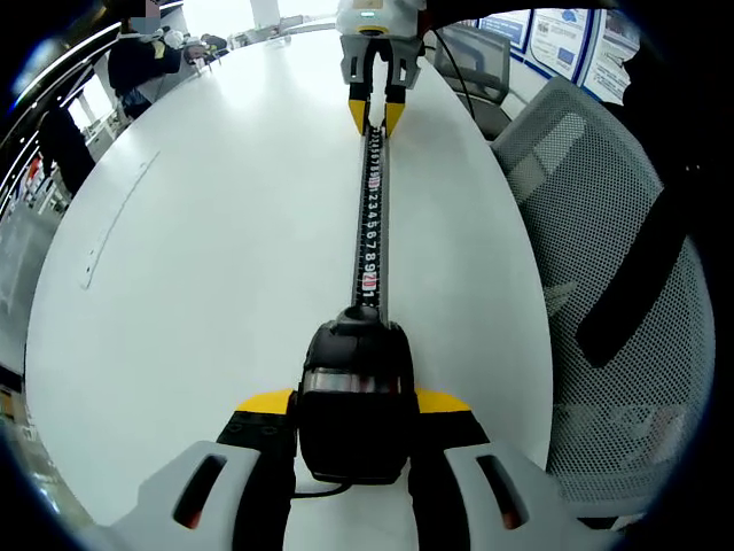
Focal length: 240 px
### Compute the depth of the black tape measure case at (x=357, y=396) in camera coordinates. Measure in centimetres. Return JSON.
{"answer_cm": 7.7}

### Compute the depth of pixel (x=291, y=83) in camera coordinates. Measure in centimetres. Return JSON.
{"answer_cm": 37.6}

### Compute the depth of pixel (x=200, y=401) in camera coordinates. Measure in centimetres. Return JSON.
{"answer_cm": 14.2}

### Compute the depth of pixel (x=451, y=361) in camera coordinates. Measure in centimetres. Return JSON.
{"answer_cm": 15.5}

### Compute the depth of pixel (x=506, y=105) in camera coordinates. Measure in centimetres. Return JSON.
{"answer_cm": 112.1}

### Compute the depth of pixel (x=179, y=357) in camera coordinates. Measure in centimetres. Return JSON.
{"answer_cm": 15.6}

